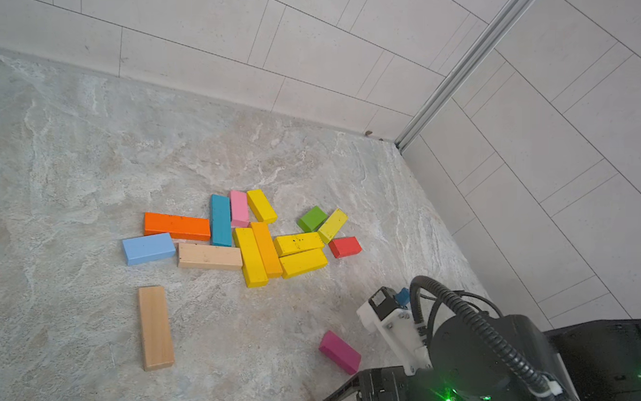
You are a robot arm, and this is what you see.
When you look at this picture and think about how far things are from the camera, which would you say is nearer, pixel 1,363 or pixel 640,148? pixel 1,363
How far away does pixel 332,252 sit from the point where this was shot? 565 mm
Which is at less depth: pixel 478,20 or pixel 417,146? pixel 478,20
